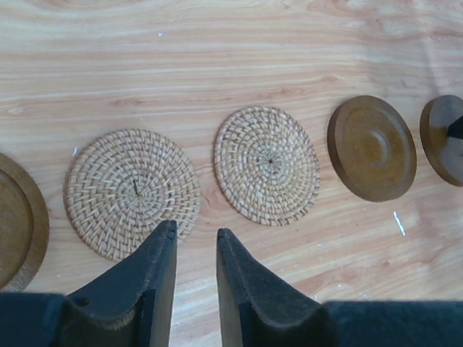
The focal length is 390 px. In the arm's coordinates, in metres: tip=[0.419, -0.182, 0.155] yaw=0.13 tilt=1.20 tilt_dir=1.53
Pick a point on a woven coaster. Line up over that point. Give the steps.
Woven coaster: at (133, 191)
Spot straight below the gripper: (117, 262)
Gap right in the picture ≈ 0.007 m
Gap up in the picture ≈ 0.051 m
Picture right, in the arm's axes = (cos(yaw), sin(yaw)) = (cos(0.13), sin(0.13)) = (0.992, 0.130)
Picture up, in the arm's axes = (-sin(yaw), cos(yaw)) = (-0.130, 0.992)
Move = gap right · picture right + gap up · picture up = 0.007 · (0.992, 0.130) + 0.051 · (-0.130, 0.992) = (0.000, 0.052) m
Goal = tip + move = (0.419, -0.182) + (0.000, 0.052) = (0.419, -0.130) m
Distance to move = √(0.000² + 0.052²) = 0.052 m
Lined up to begin with (within 0.02 m)? 0.052 ≥ 0.02, so no
